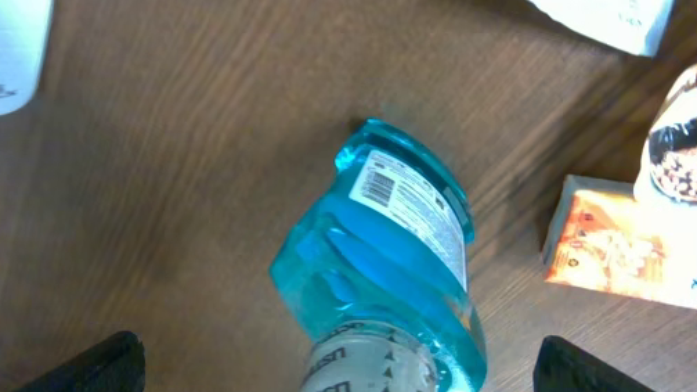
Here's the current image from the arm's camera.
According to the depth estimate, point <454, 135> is 23.1 cm from the camera.
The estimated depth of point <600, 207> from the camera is 20.3 cm.
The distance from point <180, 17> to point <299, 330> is 20.7 cm.
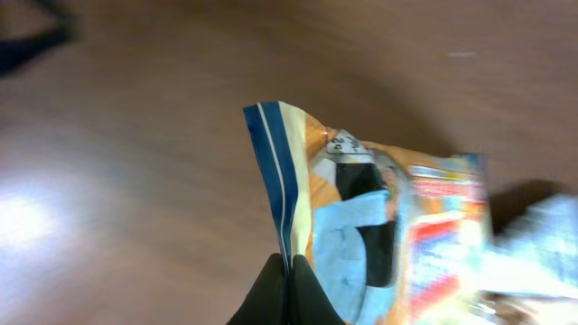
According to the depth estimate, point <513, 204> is 25.3 cm from the camera.
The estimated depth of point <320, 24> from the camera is 23.2 cm.
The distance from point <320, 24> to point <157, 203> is 20.7 cm.
